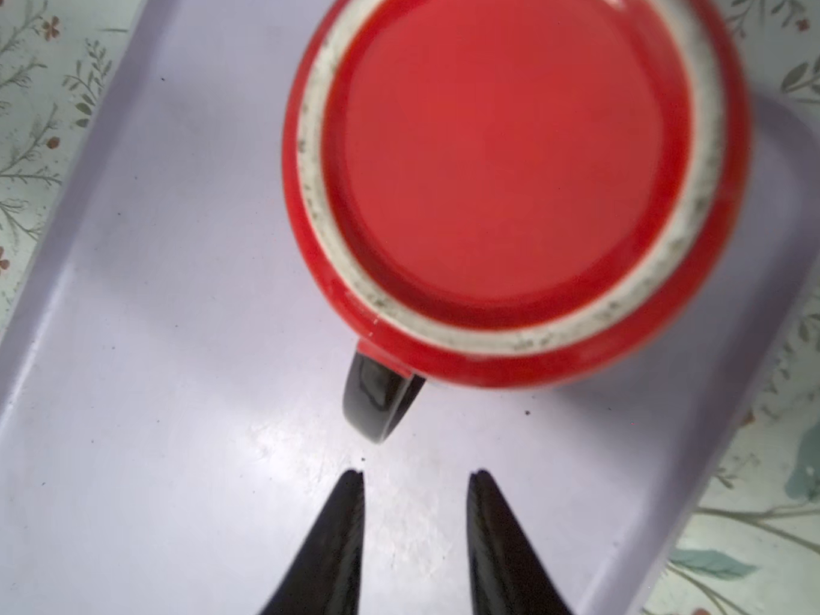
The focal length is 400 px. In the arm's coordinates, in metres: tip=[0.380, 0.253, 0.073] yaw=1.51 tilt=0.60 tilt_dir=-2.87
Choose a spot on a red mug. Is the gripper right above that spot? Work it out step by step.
Red mug: pixel (515, 161)
Spot straight below the gripper: (445, 421)
Error right in the picture ~ 0.024 m
Error up in the picture ~ 0.064 m
Picture right, in the arm's axes = (cos(yaw), sin(yaw)) = (cos(1.51), sin(1.51)) = (0.061, 0.998)
Picture up, in the arm's axes = (-sin(yaw), cos(yaw)) = (-0.998, 0.061)
Move = error right * picture right + error up * picture up = 0.024 * (0.061, 0.998) + 0.064 * (-0.998, 0.061) = (-0.062, 0.028) m
Goal = tip + move = (0.380, 0.253) + (-0.062, 0.028) = (0.318, 0.281) m
Length of the move = sqrt((-0.062)**2 + 0.028**2) = 0.068 m
Lined up (within 0.02 m)? 0.068 >= 0.02, so no
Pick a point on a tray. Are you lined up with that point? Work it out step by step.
Tray: pixel (158, 444)
Spot straight below the gripper: (445, 421)
Error right in the picture ~ -0.127 m
Error up in the picture ~ -0.018 m
Picture right, in the arm's axes = (cos(yaw), sin(yaw)) = (cos(1.51), sin(1.51)) = (0.061, 0.998)
Picture up, in the arm's axes = (-sin(yaw), cos(yaw)) = (-0.998, 0.061)
Move = error right * picture right + error up * picture up = -0.127 * (0.061, 0.998) + (-0.018) * (-0.998, 0.061) = (0.010, -0.128) m
Goal = tip + move = (0.380, 0.253) + (0.010, -0.128) = (0.390, 0.125) m
Length of the move = sqrt(0.010**2 + (-0.128)**2) = 0.128 m
Lined up (within 0.02 m)? 0.128 >= 0.02, so no
